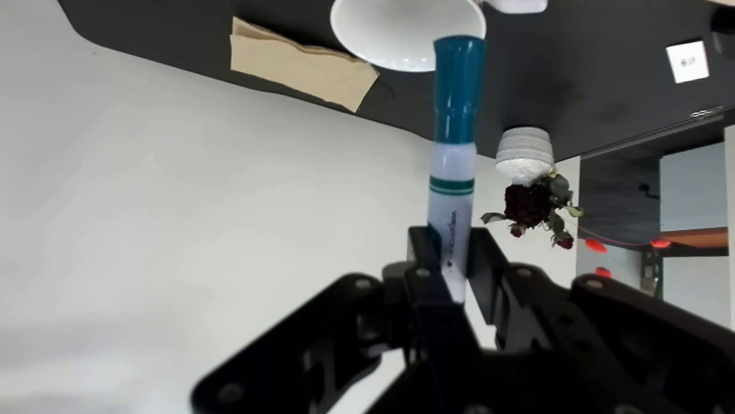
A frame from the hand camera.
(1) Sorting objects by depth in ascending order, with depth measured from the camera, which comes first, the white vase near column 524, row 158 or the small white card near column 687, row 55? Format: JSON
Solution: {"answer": "the small white card"}
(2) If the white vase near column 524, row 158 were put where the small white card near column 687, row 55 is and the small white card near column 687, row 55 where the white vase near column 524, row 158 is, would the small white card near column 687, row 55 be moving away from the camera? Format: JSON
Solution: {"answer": "yes"}
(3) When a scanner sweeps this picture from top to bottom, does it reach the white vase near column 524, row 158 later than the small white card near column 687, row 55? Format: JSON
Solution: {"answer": "yes"}
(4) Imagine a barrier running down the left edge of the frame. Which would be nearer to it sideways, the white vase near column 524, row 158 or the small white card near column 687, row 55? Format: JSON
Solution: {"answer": "the white vase"}
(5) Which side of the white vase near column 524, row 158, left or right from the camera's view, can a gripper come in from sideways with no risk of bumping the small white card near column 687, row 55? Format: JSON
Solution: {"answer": "left"}
